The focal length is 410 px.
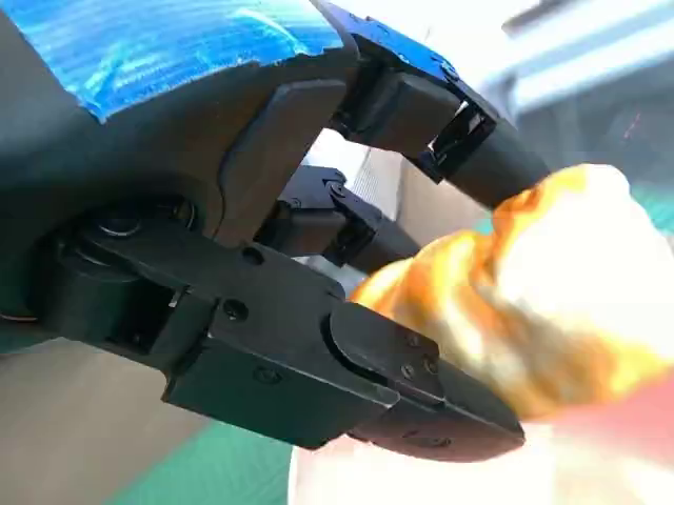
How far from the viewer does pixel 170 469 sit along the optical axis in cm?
34.9

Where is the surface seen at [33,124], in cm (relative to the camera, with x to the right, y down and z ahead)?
(-3.5, -1.5, 4.7)

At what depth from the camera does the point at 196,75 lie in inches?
2.12

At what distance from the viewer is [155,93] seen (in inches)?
2.04

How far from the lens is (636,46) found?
2.463ft

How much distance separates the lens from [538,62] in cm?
84.3

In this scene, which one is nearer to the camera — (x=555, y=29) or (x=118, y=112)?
(x=118, y=112)

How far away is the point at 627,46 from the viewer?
764 mm

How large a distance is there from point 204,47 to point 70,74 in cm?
1.7

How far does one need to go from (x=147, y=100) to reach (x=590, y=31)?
1003 mm

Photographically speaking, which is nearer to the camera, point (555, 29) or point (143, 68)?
point (143, 68)

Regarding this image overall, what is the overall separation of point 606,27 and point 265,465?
37.62 inches

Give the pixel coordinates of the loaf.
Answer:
(548, 296)

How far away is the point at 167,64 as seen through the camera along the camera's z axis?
0.173 feet

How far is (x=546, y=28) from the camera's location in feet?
2.741

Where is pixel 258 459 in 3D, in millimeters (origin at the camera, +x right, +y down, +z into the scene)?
(-59, 156, 313)
